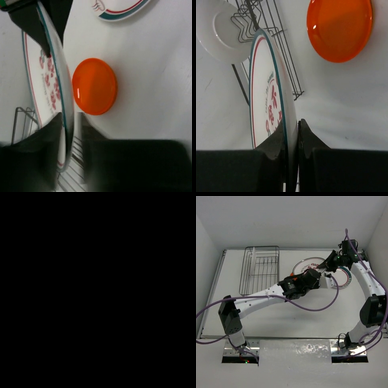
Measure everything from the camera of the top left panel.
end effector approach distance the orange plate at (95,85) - 21 centimeters
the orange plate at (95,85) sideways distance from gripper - right: 6 centimeters
